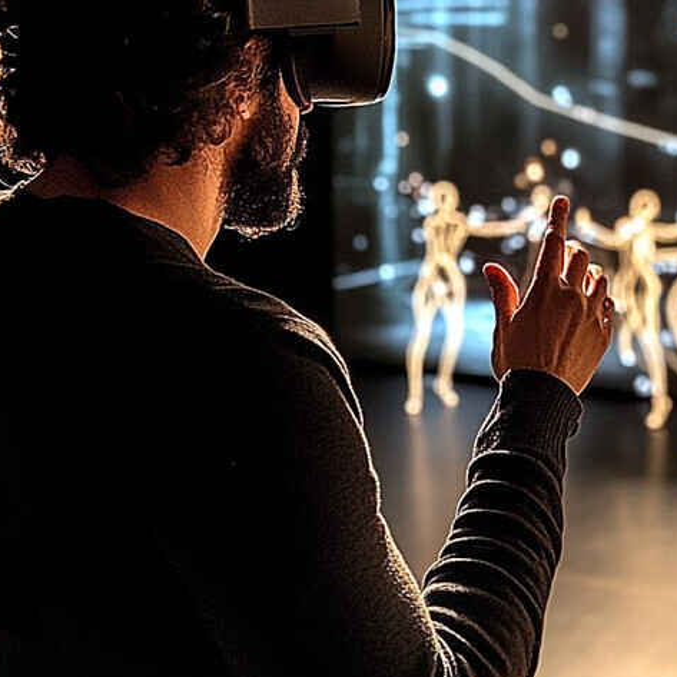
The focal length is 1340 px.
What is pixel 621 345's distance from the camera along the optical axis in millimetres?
5969

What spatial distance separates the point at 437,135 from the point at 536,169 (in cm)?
57

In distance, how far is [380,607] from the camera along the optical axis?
732mm

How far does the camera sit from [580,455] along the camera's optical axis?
504cm

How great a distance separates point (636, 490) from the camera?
4544 mm

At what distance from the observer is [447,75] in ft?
21.1

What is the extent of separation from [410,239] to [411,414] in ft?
3.88

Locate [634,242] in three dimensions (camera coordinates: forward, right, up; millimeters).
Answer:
(5419, 1209, 391)

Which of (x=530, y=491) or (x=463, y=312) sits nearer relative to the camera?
(x=530, y=491)

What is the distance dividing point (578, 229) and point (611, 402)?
790mm

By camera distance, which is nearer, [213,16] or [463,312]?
[213,16]

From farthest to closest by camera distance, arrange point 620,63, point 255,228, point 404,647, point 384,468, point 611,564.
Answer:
point 620,63
point 384,468
point 611,564
point 255,228
point 404,647

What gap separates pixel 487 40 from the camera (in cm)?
626

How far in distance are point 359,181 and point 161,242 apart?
608 centimetres

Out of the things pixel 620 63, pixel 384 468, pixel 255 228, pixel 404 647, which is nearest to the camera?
pixel 404 647

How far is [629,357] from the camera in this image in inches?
235

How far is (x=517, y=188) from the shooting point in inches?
244

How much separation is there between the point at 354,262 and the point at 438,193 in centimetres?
85

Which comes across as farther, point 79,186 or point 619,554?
point 619,554

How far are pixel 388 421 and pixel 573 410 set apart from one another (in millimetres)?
4845

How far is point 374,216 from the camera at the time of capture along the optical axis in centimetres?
678

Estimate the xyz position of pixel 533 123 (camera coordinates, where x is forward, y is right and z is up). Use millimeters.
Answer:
(6154, 901, 994)

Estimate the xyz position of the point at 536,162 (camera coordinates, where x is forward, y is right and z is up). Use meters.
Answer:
(6.15, 0.91, 0.81)
